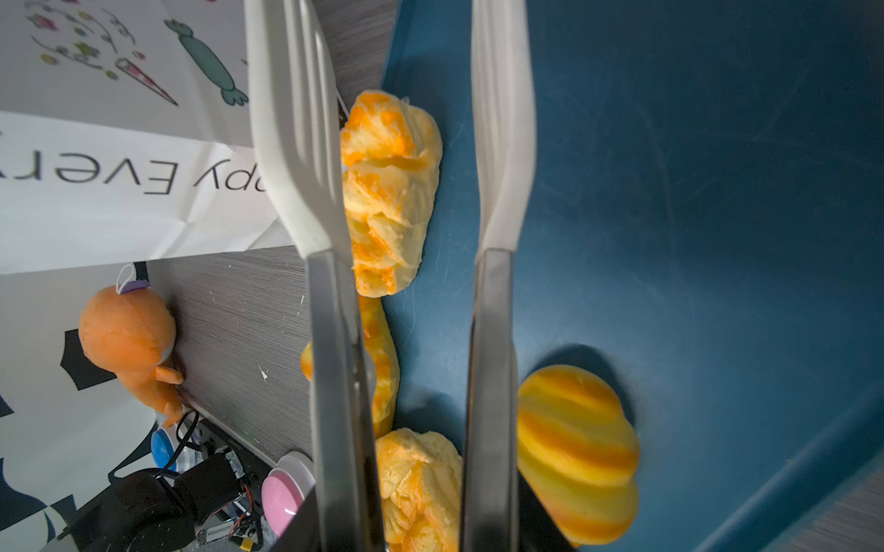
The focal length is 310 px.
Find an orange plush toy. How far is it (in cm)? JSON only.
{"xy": [127, 323], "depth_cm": 40.6}
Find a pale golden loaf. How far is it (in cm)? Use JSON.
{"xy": [391, 140], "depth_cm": 16.3}
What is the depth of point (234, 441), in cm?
43.0
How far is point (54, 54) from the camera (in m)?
0.104
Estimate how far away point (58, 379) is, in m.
0.493
